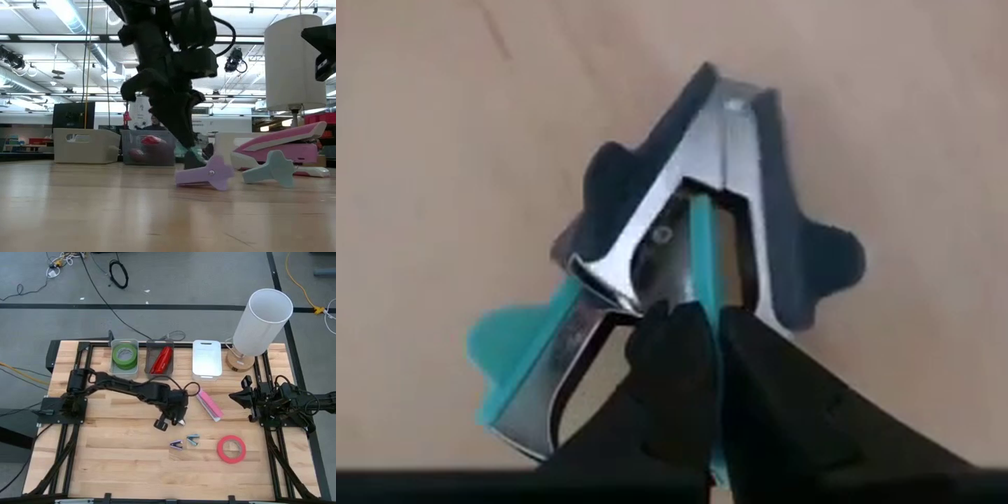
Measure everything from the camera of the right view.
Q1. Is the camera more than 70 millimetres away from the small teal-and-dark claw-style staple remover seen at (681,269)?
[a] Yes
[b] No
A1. a

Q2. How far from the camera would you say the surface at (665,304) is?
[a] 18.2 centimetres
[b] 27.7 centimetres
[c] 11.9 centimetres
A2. c

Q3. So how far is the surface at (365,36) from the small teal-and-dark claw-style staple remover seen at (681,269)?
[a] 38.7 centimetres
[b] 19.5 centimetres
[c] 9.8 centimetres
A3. c

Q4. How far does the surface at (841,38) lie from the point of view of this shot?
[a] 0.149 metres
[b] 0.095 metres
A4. a

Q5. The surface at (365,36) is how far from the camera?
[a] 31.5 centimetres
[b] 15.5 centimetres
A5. b

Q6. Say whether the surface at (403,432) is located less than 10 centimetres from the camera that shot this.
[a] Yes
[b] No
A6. b

